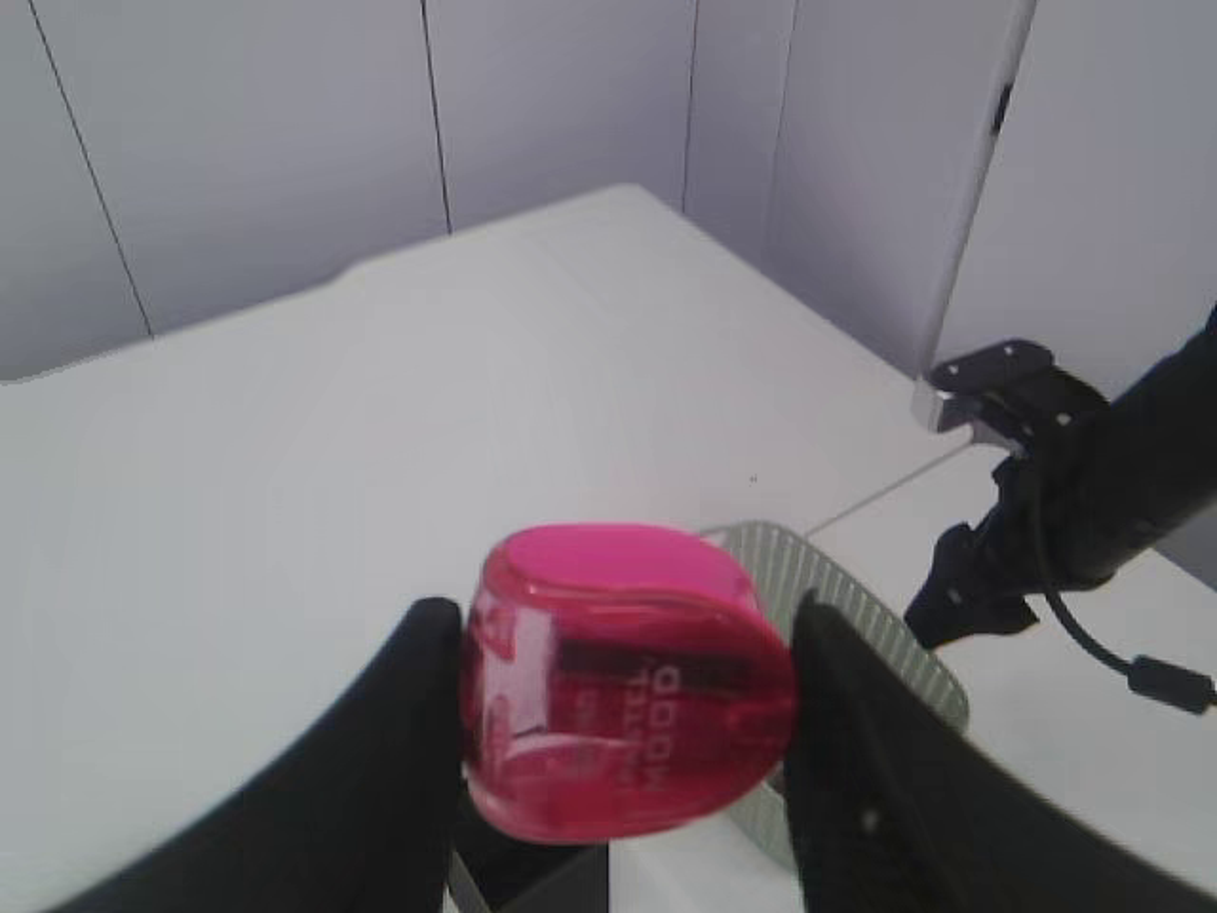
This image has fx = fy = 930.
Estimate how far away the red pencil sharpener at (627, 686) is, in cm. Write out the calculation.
Actual size ≈ 3.6 cm
Endpoints: (627, 525), (627, 835)
Apparent size = 835 - 525 = 310 px
Distance from the camera = focal length × actual size / apparent size = 930 × 3.6 / 310 = 10.8 cm
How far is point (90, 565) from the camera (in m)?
0.76
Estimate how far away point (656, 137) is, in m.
1.42
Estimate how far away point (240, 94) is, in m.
1.05
